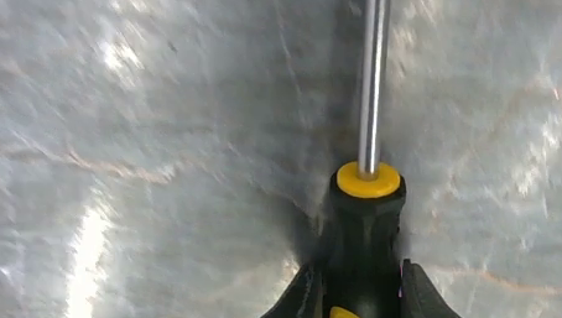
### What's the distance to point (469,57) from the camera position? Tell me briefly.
It's 114 millimetres away.

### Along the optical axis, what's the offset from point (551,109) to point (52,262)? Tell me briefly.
25 millimetres behind.

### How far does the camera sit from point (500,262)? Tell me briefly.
The depth is 149 millimetres.

